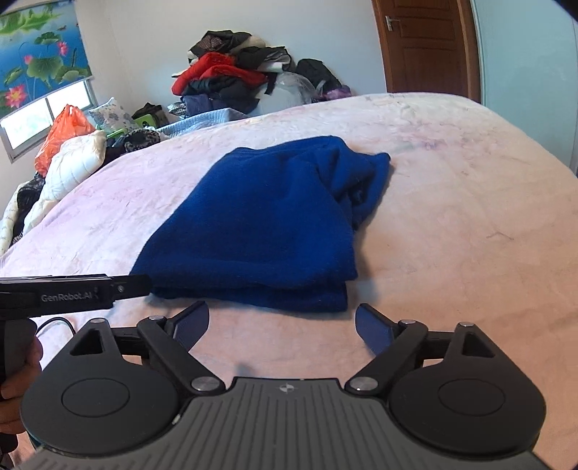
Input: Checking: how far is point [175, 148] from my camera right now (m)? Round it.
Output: 0.67 m
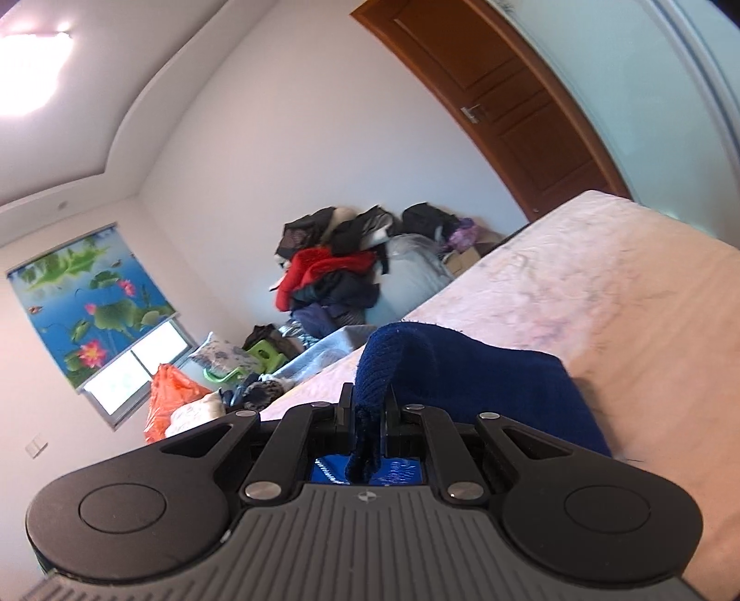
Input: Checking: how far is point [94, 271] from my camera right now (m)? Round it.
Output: 2.24 m
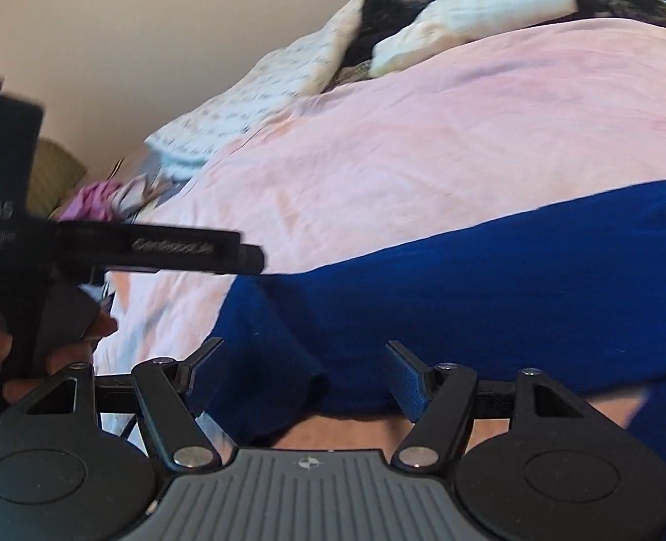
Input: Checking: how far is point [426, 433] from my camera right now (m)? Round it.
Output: 0.07 m
